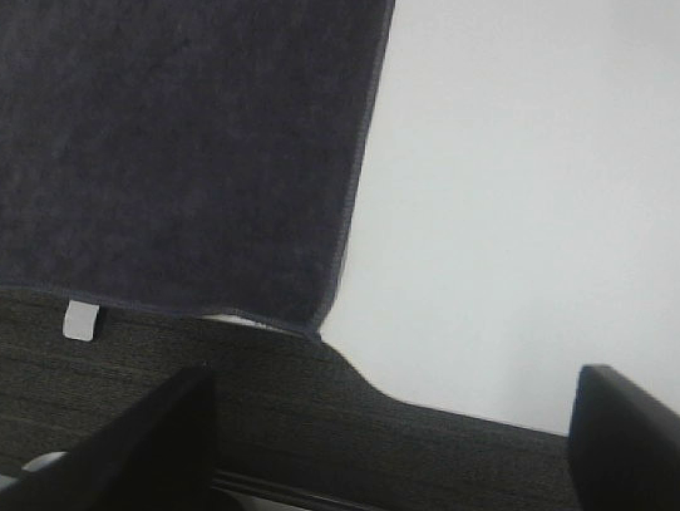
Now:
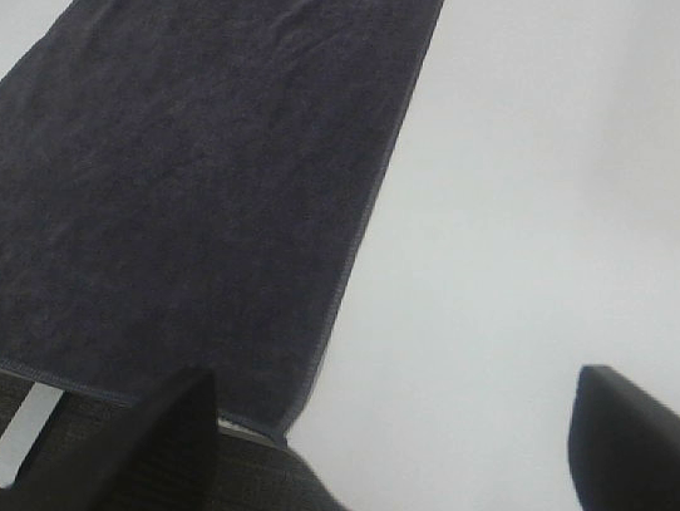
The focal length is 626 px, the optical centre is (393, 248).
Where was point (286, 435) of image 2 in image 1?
[319, 330]
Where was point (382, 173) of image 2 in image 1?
[383, 40]
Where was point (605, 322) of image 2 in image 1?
[632, 186]
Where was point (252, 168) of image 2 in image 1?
[243, 51]
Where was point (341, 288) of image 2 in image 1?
[355, 178]
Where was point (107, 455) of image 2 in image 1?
on the gripper
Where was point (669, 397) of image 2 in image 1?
out of view
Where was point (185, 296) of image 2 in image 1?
[199, 203]
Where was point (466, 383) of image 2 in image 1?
[489, 265]
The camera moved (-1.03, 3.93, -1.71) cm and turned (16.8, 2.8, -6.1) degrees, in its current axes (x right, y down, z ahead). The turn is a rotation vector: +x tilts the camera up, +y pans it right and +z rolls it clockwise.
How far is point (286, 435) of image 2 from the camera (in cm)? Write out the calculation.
Match in image 1: (319, 330)
Lens distortion: small
Without the rotation = (319, 330) rotated by (-16.8, -2.8, 6.1) degrees = (260, 520)
Parallax in y = 520 − 435 = 85 px
Pixels from centre = 520 − 248 = 272 px
Depth = (focal length × move down − pixels from centre × move ahead) ÷ parallax = (626 × 3.93 − 272 × (-1.71)) ÷ 85 = (2460.18 − (-465.12)) ÷ 85 = 2925.3 ÷ 85 = 34.4 cm
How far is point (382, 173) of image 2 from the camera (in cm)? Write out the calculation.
Match in image 1: (383, 40)
Lens distortion: small
Without the rotation = (383, 40) rotated by (-16.8, -2.8, 6.1) degrees = (365, 229)
Parallax in y = 229 − 173 = 56 px
Pixels from centre = 229 − 248 = -19 px
Depth = (focal length × move down − pixels from centre × move ahead) ÷ parallax = (626 × 3.93 − (-19) × (-1.71)) ÷ 56 = (2460.18 − 32.49) ÷ 56 = 2427.69 ÷ 56 = 43.4 cm
